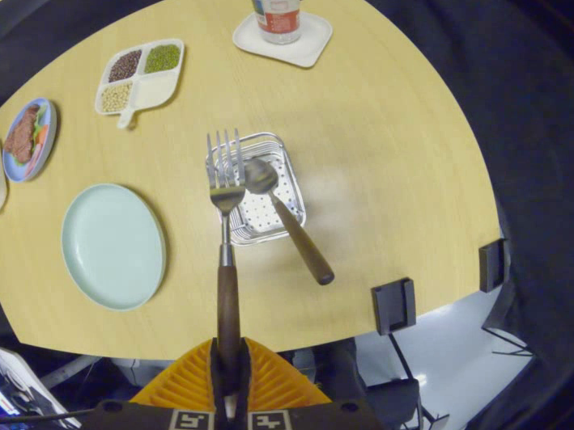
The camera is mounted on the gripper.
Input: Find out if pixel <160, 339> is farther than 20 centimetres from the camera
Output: yep
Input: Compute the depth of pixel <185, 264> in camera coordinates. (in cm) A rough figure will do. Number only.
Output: 32
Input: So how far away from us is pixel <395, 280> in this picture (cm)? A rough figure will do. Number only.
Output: 31
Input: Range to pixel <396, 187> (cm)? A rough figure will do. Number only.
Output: 31
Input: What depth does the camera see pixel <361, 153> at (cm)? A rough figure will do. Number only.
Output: 31
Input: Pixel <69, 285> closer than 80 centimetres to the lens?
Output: yep
